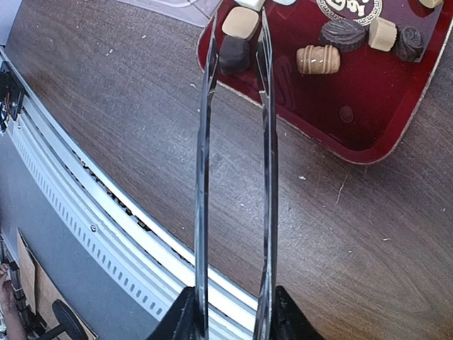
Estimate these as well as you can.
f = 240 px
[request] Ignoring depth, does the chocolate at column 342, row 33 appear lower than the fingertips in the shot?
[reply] no
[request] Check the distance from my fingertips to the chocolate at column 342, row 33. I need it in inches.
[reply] 6.9 inches
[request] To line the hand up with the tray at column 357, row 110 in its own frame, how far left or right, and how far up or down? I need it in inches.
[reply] right by 3.7 inches and up by 2.5 inches
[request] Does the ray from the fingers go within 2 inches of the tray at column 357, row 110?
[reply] no
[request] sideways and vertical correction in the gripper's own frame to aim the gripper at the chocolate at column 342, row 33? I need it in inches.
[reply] right by 3.0 inches and up by 4.7 inches
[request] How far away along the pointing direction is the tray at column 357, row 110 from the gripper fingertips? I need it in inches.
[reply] 3.9 inches
